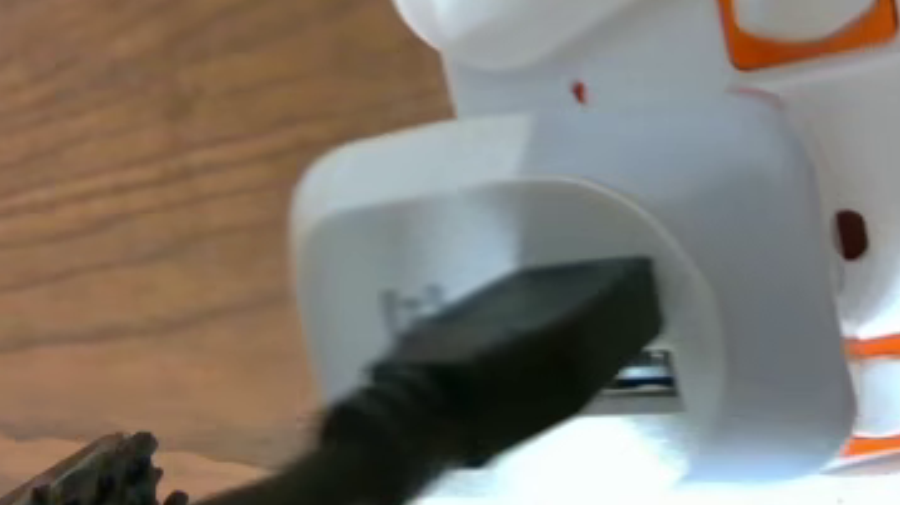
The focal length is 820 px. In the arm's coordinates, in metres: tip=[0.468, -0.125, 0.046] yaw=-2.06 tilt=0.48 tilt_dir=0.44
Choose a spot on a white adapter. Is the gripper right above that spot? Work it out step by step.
White adapter: at (441, 207)
Going straight down, the gripper lands at: (528, 479)
Error right in the image: about -0.009 m
Error up in the image: about 0.032 m
Image right, in the arm's axes = (cos(yaw), sin(yaw)) = (cos(-2.06), sin(-2.06)) = (-0.470, -0.883)
Image up, in the arm's axes = (-sin(yaw), cos(yaw)) = (0.883, -0.470)
Move = error right * image right + error up * image up = -0.009 * (-0.470, -0.883) + 0.032 * (0.883, -0.470) = (0.032, -0.007) m
Goal = tip + move = (0.468, -0.125) + (0.032, -0.007) = (0.500, -0.132) m
Distance to move = sqrt(0.032^2 + (-0.007)^2) = 0.033 m
Lined up (within 0.02 m)? 0.033 >= 0.02, so no
